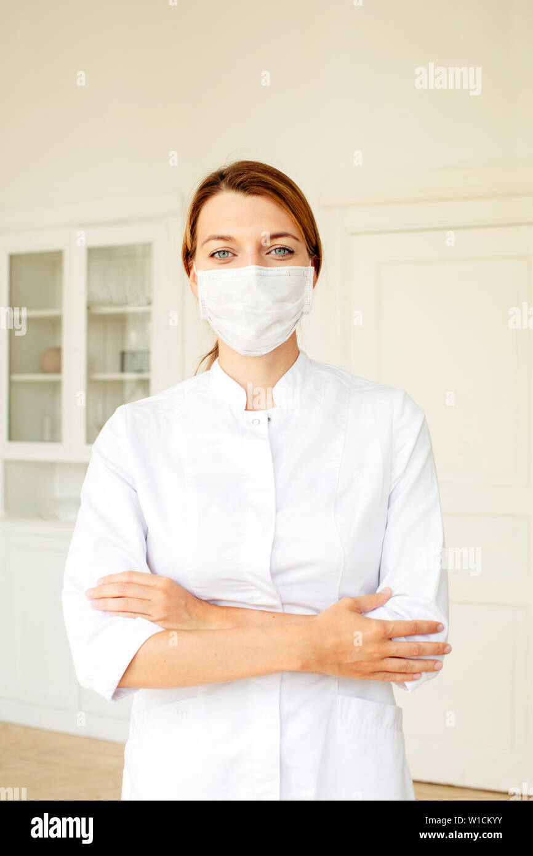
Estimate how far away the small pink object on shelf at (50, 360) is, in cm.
336.1
